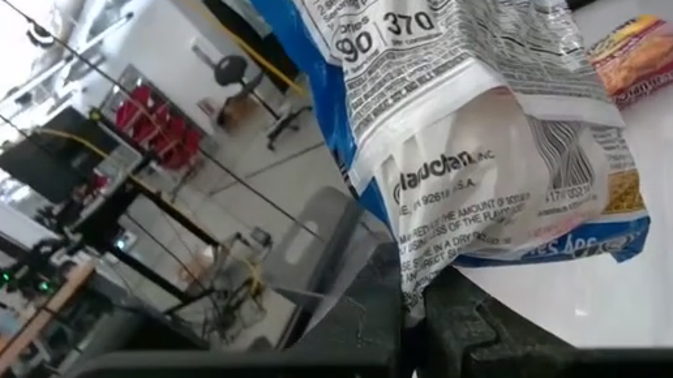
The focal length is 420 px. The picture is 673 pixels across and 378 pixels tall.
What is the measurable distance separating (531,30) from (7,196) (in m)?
3.68

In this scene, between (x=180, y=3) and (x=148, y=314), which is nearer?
(x=148, y=314)

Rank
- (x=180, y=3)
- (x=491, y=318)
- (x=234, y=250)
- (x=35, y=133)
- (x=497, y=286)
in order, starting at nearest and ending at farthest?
(x=491, y=318)
(x=497, y=286)
(x=35, y=133)
(x=234, y=250)
(x=180, y=3)

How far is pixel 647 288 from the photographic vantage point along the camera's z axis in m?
0.25

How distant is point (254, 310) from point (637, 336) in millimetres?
2420

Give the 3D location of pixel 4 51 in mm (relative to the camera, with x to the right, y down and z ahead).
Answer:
(-3011, -1254, 4062)

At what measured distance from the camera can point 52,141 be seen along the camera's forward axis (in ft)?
8.35

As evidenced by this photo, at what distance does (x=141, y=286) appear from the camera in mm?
3058

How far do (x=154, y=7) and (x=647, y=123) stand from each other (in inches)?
235.49

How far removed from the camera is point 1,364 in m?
2.02

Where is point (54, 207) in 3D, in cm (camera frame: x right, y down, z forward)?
(-164.5, 11.1, 258.4)

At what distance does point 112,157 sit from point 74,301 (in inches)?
34.51

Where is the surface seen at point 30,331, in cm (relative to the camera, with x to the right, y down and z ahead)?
(-145.1, 68.1, 210.9)

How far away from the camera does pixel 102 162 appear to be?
2.69 m

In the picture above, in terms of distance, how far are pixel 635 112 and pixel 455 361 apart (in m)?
0.40

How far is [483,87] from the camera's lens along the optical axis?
8.2 cm

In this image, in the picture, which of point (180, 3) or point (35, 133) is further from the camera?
point (180, 3)

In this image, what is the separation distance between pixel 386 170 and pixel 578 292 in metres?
0.27

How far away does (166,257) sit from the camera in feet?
12.27

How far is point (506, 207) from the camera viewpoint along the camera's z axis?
8.7 cm

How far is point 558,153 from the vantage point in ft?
0.30

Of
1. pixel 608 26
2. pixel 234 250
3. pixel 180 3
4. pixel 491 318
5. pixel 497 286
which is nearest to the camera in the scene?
pixel 491 318

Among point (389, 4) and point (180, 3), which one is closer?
point (389, 4)
